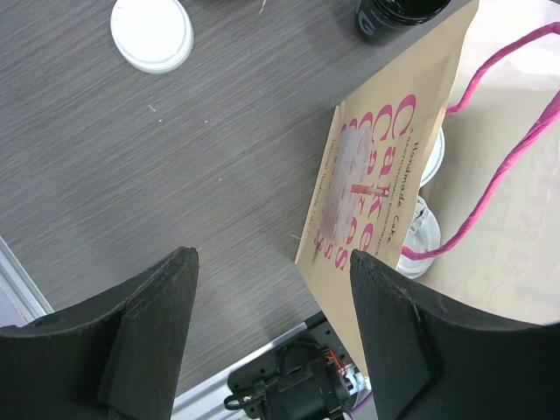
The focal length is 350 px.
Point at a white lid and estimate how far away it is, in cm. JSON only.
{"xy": [150, 30], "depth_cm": 38.5}
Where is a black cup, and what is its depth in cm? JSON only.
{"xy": [381, 19], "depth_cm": 35.2}
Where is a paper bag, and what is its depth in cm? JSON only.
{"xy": [386, 126], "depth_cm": 25.0}
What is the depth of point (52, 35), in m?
0.404
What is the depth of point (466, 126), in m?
0.338
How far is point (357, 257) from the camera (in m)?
0.136
